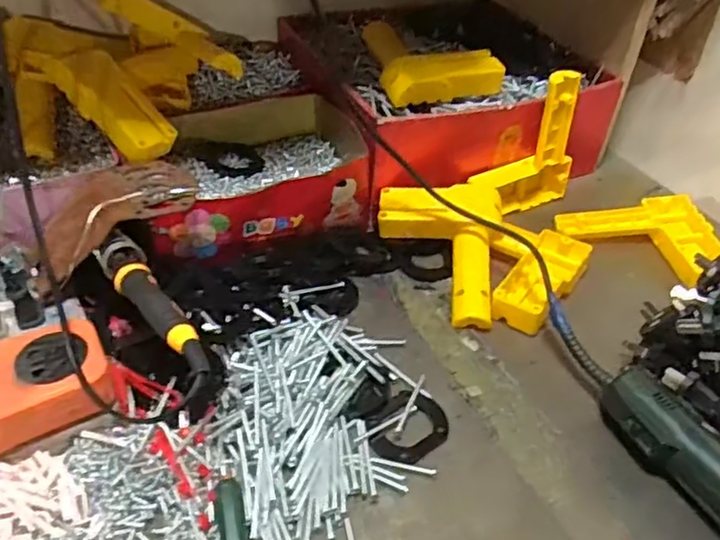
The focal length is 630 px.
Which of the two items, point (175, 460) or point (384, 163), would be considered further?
point (384, 163)

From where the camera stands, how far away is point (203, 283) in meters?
0.531

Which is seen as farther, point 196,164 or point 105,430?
point 196,164

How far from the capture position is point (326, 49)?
68.3 cm

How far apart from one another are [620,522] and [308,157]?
43.4cm

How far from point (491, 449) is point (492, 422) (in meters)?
0.022

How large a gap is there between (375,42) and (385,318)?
32.3 centimetres

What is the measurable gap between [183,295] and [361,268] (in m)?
0.155

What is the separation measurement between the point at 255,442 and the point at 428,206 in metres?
0.267

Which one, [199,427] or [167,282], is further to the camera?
[167,282]

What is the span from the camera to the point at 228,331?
1.530 ft

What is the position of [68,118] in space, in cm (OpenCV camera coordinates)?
(-27.8, -14.5, 61.0)

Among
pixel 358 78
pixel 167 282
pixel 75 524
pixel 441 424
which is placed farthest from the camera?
pixel 358 78

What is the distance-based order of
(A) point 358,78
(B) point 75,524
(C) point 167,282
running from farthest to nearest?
(A) point 358,78 > (C) point 167,282 > (B) point 75,524

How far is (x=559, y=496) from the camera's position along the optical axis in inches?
16.43

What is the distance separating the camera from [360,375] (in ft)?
1.519

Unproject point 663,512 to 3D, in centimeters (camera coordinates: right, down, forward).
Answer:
(20.2, 16.1, 41.8)

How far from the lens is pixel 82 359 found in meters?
0.400

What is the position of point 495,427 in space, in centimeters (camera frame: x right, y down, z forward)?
(9.8, 11.4, 45.6)

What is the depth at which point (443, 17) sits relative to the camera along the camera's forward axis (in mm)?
747

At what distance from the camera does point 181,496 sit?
397 millimetres

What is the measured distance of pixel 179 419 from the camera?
0.418m

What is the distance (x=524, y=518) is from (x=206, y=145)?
1.462 ft
